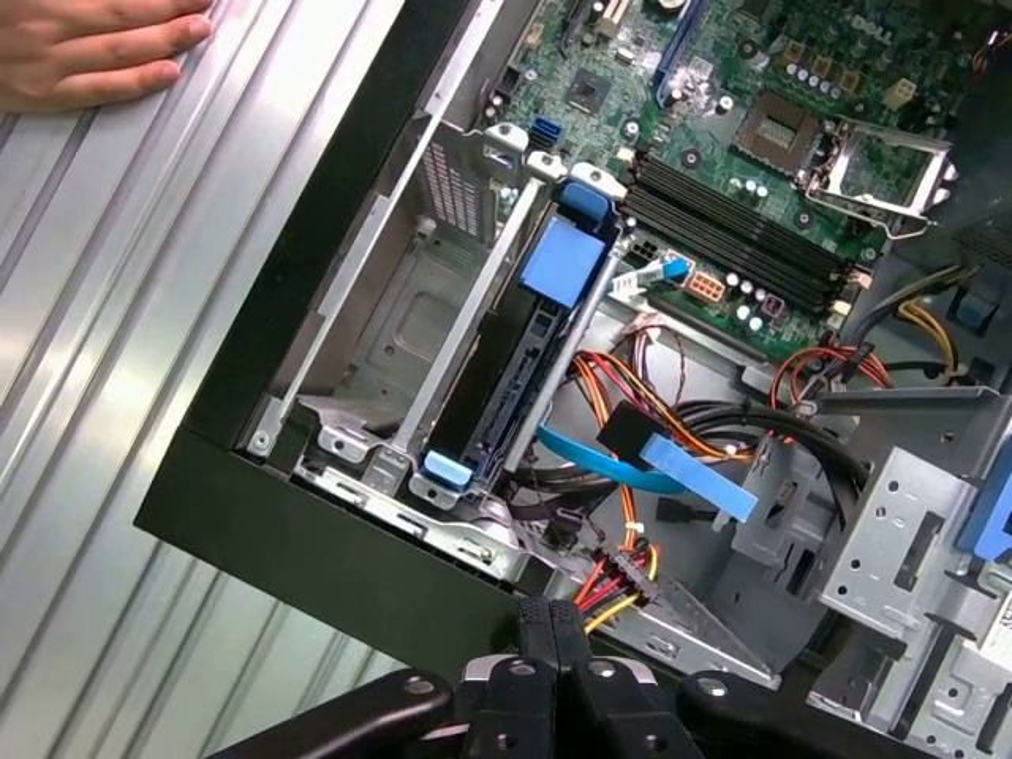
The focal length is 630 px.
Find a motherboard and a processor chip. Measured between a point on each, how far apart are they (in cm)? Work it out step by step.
Motherboard: at (725, 90), depth ≈ 36.5 cm
Processor chip: at (778, 130), depth ≈ 36.5 cm
Gap across the image ≈ 3.9 cm
Depth gap = 36.5 − 36.5 = 0.0 cm
Distance = √(gap across the image² + depth gap²) = √(3.9² + 0.0²) = 3.9 cm
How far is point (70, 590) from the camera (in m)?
0.37
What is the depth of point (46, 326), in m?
0.37
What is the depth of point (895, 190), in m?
0.37
